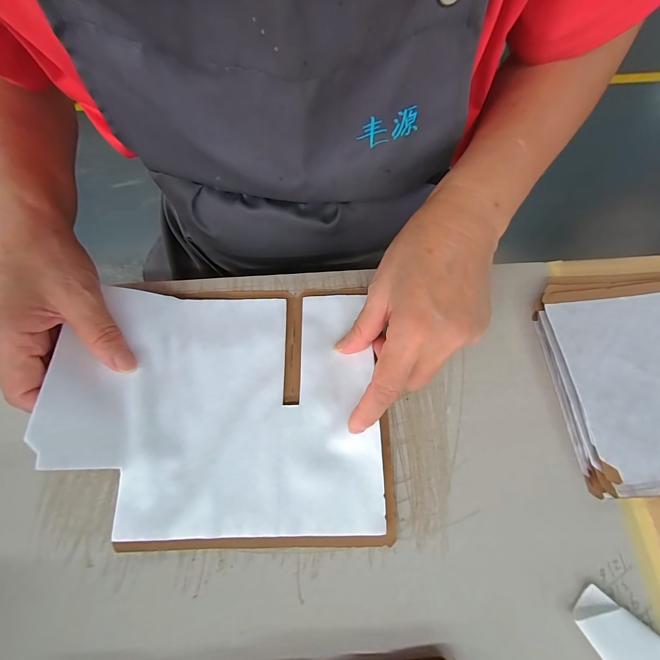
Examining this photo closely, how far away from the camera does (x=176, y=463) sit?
0.742 feet

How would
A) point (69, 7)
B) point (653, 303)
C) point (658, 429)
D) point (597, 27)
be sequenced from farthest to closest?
point (653, 303) → point (658, 429) → point (597, 27) → point (69, 7)

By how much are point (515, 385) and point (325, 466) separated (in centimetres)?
16.1

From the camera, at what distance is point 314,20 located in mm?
134

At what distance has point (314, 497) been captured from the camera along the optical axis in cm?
21.8

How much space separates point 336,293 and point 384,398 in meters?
0.112

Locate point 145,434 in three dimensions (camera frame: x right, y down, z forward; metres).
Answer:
(-0.134, 0.076, 0.226)

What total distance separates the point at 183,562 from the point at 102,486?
0.082 metres

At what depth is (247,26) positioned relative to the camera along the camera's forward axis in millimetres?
137

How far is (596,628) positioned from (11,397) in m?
0.378

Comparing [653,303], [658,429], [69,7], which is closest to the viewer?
[69,7]

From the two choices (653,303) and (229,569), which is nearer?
(229,569)

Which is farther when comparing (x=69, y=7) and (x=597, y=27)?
(x=597, y=27)

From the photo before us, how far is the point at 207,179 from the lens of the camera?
0.807ft

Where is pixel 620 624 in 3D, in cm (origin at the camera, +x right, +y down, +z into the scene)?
(17.2, 17.5, 18.4)

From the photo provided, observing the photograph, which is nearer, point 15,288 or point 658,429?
point 15,288

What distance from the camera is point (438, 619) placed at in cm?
19.7

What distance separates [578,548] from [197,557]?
25.4 centimetres

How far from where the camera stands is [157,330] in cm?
25.3

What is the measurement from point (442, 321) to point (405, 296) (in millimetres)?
26

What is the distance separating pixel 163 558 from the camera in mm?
211

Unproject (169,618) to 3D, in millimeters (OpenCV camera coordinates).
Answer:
(-103, 184, 199)

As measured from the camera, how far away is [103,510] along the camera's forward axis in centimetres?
22.2
